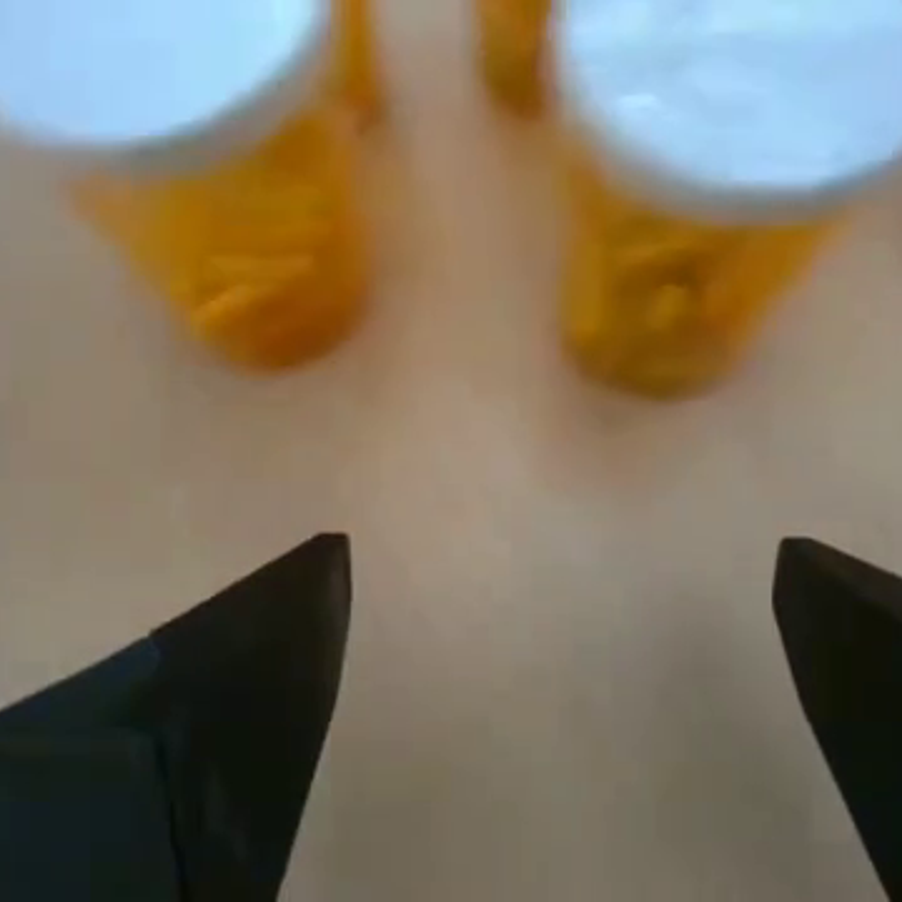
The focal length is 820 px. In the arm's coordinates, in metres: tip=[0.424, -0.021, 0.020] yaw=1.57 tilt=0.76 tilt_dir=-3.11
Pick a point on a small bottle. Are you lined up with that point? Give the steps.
Small bottle: pixel (750, 103)
Where the gripper would land if it went straight down: (557, 626)
Error right in the image: about 0.022 m
Error up in the image: about 0.048 m
Image right, in the arm's axes = (cos(yaw), sin(yaw)) = (cos(1.57), sin(1.57)) = (0.001, 1.000)
Image up, in the arm's axes = (-sin(yaw), cos(yaw)) = (-1.000, 0.001)
Move = error right * image right + error up * image up = 0.022 * (0.001, 1.000) + 0.048 * (-1.000, 0.001) = (-0.048, 0.022) m
Goal = tip + move = (0.424, -0.021) + (-0.048, 0.022) = (0.376, 0.001) m
Length of the move = sqrt((-0.048)^2 + 0.022^2) = 0.053 m
Lined up (within 0.02 m)? 0.053 >= 0.02, so no
